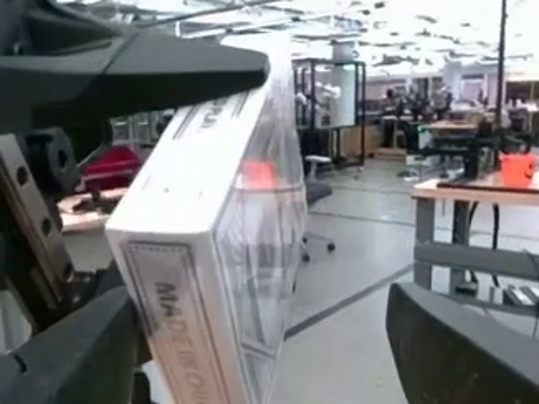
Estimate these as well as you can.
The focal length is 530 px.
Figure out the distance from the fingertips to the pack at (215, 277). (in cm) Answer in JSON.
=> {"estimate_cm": 1.7}
